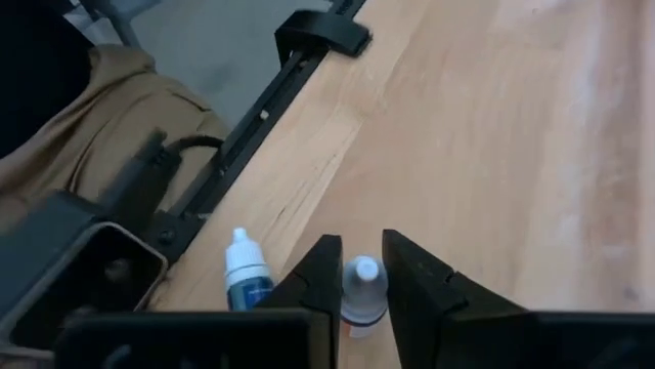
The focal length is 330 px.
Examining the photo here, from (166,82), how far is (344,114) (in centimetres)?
42.6

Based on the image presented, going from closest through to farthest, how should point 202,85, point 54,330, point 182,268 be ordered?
point 54,330 → point 182,268 → point 202,85

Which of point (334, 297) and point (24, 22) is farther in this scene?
point (24, 22)

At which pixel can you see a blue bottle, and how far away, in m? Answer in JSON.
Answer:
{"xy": [246, 279], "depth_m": 0.125}

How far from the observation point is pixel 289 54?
0.224 m

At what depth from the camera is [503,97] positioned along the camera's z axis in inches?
7.47

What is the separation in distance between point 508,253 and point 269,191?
0.113 m

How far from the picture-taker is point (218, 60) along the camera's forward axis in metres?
1.301

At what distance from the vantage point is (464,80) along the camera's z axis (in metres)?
0.197

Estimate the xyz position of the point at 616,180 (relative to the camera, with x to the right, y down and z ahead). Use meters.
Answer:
(0.141, -0.003, 0.160)

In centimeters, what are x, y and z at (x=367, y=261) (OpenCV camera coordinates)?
(1.2, 2.2, 9.9)

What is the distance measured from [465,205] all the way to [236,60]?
1316 millimetres

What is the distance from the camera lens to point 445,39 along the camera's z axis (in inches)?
8.54

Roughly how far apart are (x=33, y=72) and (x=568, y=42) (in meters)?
0.560

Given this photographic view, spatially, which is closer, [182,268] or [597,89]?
[182,268]

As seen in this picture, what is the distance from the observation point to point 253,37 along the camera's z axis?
1.365 m

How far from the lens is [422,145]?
17.4 cm

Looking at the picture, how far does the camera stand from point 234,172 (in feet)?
0.559
